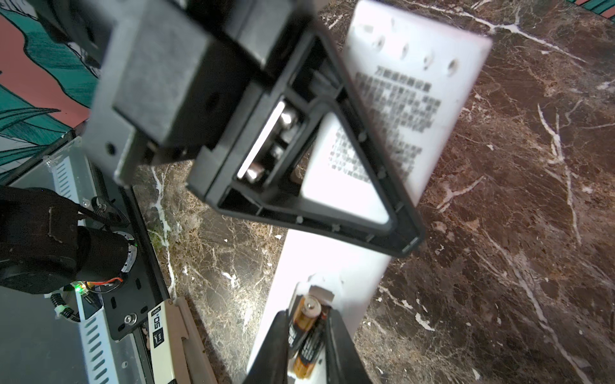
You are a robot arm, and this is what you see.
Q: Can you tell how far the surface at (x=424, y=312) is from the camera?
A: 23.4 cm from the camera.
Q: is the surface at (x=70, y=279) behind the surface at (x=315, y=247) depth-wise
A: yes
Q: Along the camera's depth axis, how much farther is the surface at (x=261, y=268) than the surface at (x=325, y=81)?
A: About 21.4 cm.
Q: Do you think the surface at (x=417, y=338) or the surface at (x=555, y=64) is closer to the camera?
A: The surface at (x=417, y=338) is the nearer one.
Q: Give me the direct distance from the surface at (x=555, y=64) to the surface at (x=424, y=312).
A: Estimated: 36.2 cm.
